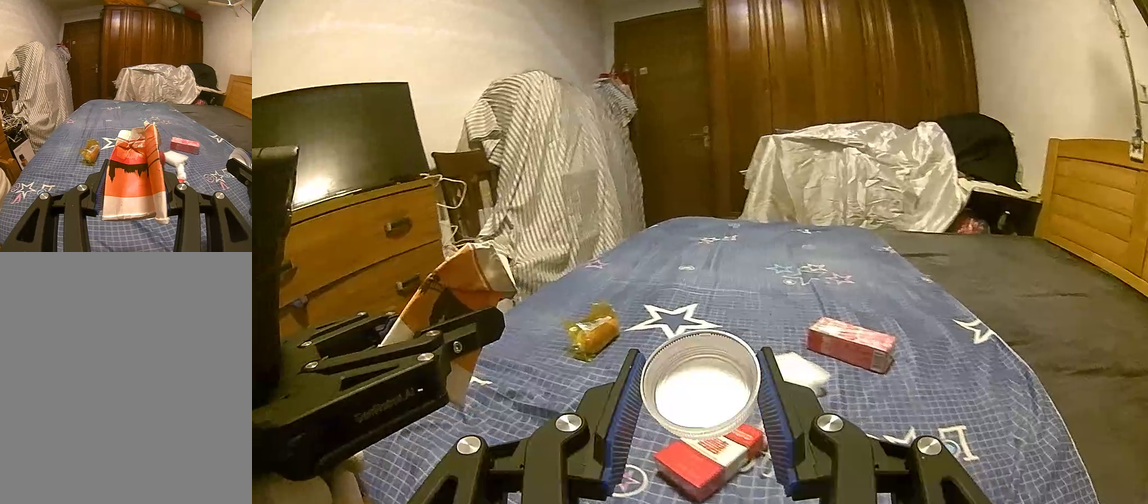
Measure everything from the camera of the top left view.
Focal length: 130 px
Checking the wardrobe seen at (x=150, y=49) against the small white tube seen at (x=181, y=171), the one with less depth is the small white tube.
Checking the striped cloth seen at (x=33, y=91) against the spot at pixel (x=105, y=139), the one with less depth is the spot at pixel (x=105, y=139).
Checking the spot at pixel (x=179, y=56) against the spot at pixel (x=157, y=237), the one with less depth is the spot at pixel (x=157, y=237).
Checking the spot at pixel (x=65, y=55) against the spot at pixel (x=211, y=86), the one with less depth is the spot at pixel (x=211, y=86).
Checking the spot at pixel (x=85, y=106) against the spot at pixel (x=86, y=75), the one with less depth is the spot at pixel (x=85, y=106).
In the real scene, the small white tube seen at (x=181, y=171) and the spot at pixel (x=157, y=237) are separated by twenty centimetres, point to point.
